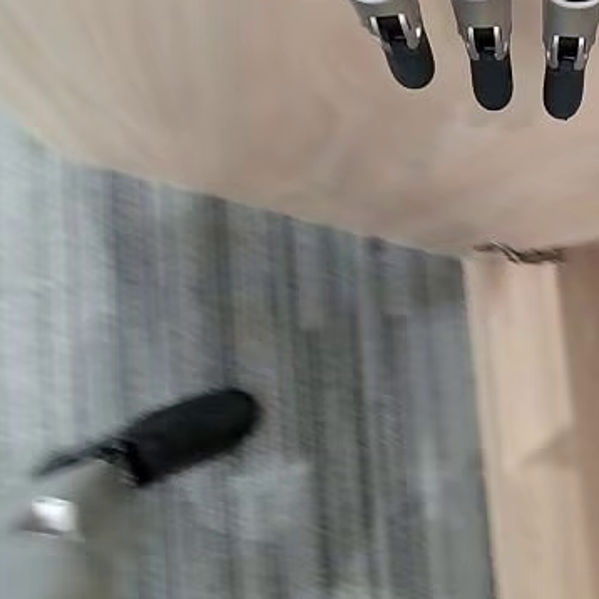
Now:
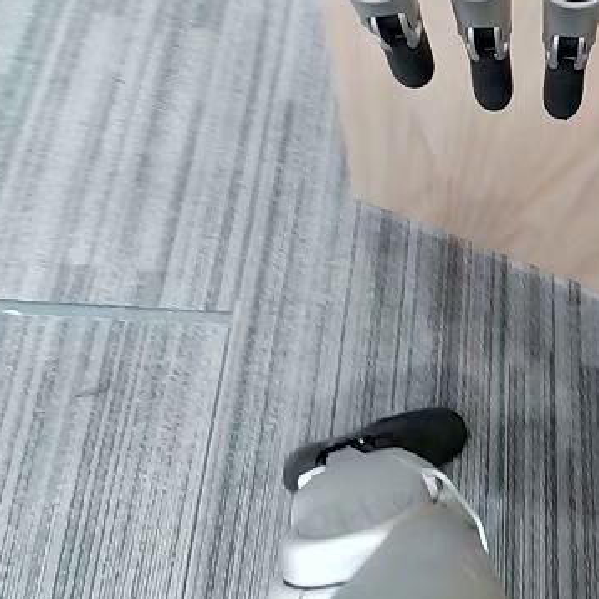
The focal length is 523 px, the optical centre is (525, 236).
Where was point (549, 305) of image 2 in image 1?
[347, 258]
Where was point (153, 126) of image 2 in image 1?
out of view
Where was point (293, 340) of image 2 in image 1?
[3, 340]
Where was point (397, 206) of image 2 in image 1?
[118, 166]
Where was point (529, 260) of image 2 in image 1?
[312, 216]
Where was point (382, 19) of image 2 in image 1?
on the gripper
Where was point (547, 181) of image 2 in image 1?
[294, 160]
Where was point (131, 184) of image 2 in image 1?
out of view
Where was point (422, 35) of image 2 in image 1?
on the gripper
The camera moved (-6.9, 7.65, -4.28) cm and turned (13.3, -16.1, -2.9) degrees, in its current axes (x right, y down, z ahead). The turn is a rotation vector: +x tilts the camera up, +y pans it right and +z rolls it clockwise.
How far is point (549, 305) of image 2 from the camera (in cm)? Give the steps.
Same point in image 1: (347, 258)
Lens distortion: small
With the camera's turn undone = (347, 258) rotated by (-13.3, 16.1, 2.9) degrees = (494, 374)
Disparity in y = 374 − 305 = 69 px
Pixels from centre = 374 − 236 = 138 px
Depth = (focal length × move down − pixels from centre × move ahead) ÷ disparity = (523 × 7.65 − 138 × (-4.28)) ÷ 69 = (4000.95 − (-590.64)) ÷ 69 = 4591.59 ÷ 69 = 66.5 cm
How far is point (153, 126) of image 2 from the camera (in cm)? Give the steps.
Same point in image 1: out of view, so can't triangulate
Estimated depth ≈ 62.0 cm
